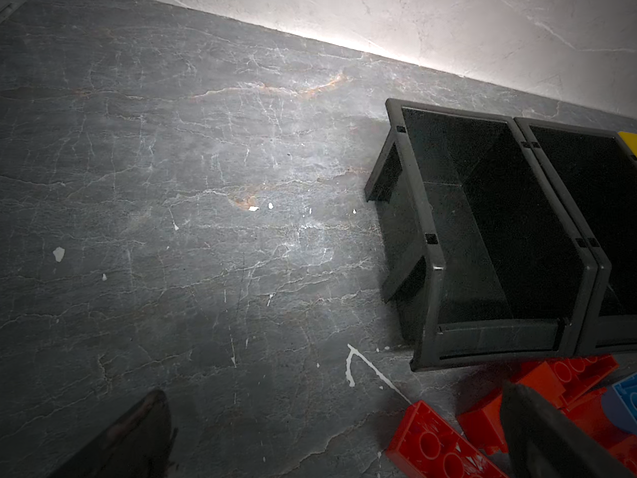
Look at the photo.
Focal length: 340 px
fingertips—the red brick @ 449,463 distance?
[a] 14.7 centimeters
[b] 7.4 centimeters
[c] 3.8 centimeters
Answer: a
